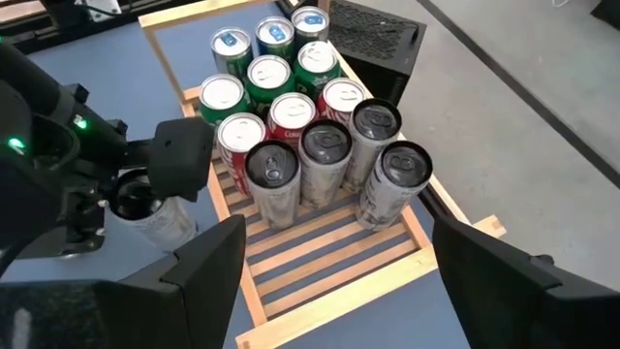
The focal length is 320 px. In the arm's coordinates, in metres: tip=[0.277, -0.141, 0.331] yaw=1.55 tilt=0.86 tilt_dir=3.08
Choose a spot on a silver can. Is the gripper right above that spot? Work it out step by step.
Silver can: pixel (375, 121)
Spot straight below the gripper: (319, 297)
Gap right in the image ≈ 0.061 m
Gap up in the image ≈ 0.179 m
Image right, in the arm's axes = (cos(yaw), sin(yaw)) = (cos(1.55), sin(1.55)) = (0.021, 1.000)
Image up, in the arm's axes = (-sin(yaw), cos(yaw)) = (-1.000, 0.021)
Move = gap right × image right + gap up × image up = 0.061 × (0.021, 1.000) + 0.179 × (-1.000, 0.021) = (-0.178, 0.065) m
New position = tip + move = (0.277, -0.141) + (-0.178, 0.065) = (0.099, -0.076) m
Length of the move = √((-0.178)² + 0.065²) = 0.189 m
Lined up (within 0.02 m)? 0.189 ≥ 0.02, so no
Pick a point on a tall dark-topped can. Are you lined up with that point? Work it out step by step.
Tall dark-topped can: pixel (272, 160)
Spot straight below the gripper: (319, 297)
Gap right in the image ≈ -0.046 m
Gap up in the image ≈ 0.129 m
Image right, in the arm's axes = (cos(yaw), sin(yaw)) = (cos(1.55), sin(1.55)) = (0.021, 1.000)
Image up, in the arm's axes = (-sin(yaw), cos(yaw)) = (-1.000, 0.021)
Move = gap right × image right + gap up × image up = -0.046 × (0.021, 1.000) + 0.129 × (-1.000, 0.021) = (-0.130, -0.043) m
New position = tip + move = (0.277, -0.141) + (-0.130, -0.043) = (0.147, -0.184) m
Length of the move = √((-0.130)² + (-0.043)²) = 0.137 m
Lined up (within 0.02 m)? 0.137 ≥ 0.02, so no
